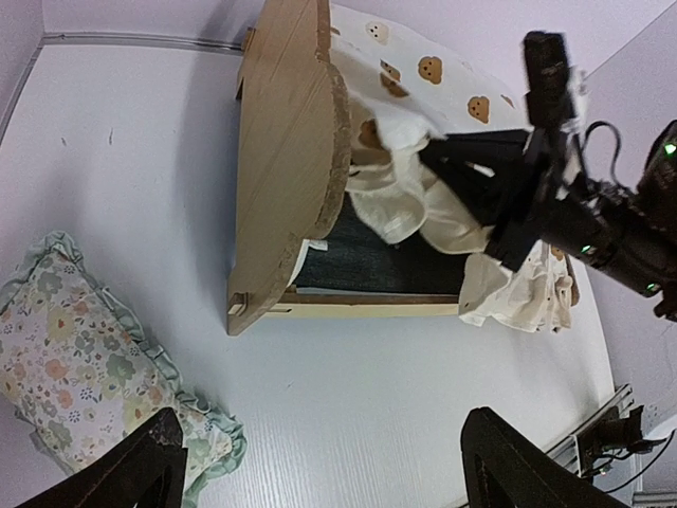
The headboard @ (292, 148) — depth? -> Approx. 21.0 cm.
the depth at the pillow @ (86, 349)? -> Approx. 23.1 cm.
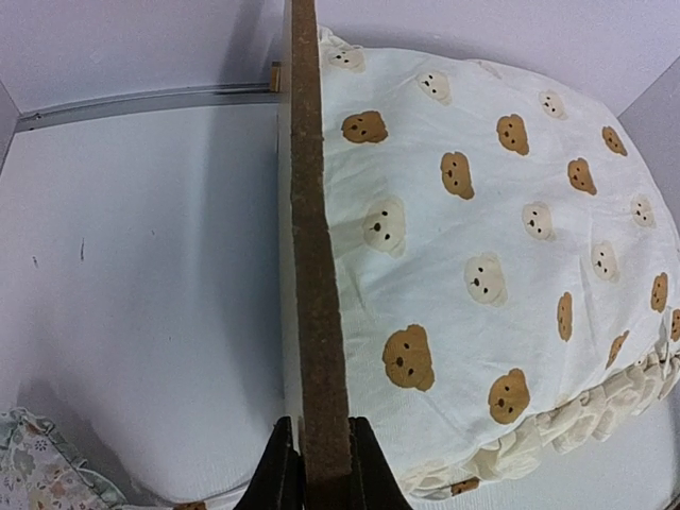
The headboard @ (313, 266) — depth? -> Approx. 8.6 cm.
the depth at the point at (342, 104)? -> Approx. 26.8 cm.
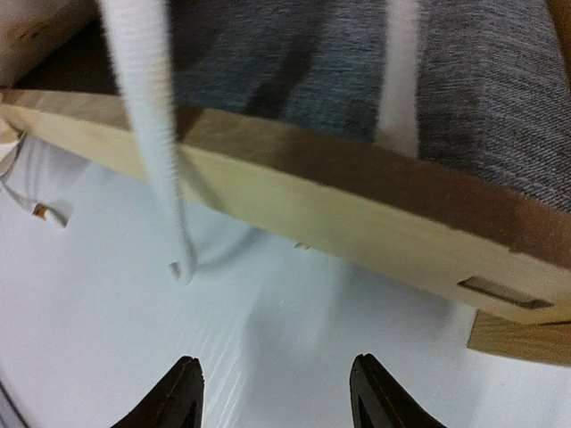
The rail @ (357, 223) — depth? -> Approx. 5.0 cm.
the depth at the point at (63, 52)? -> Approx. 18.1 cm.
